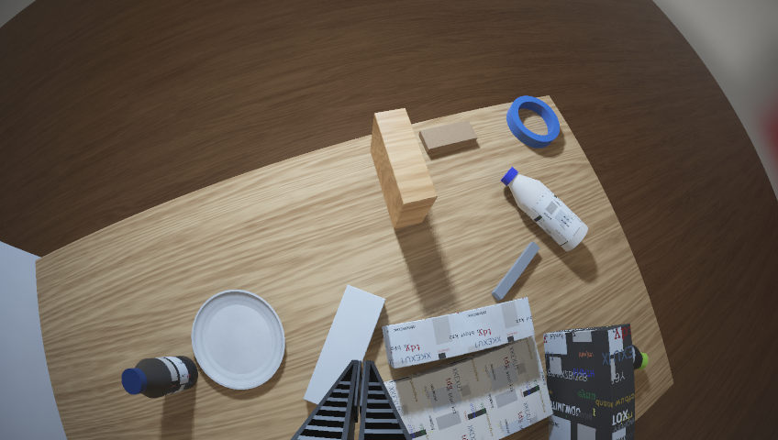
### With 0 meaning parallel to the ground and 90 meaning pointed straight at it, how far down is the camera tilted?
~71 deg

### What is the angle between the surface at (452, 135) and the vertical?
~90 deg

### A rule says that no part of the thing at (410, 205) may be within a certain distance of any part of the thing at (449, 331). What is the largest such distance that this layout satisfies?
~135 mm

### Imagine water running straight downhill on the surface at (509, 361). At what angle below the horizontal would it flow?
~0 deg

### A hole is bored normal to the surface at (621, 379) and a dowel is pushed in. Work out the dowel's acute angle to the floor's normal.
~0 deg

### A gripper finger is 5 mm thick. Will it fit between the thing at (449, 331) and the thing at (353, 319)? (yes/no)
yes

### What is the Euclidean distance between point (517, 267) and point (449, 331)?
~169 mm

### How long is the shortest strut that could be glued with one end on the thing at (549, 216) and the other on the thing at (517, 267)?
~27 mm

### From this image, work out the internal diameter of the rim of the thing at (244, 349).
~134 mm

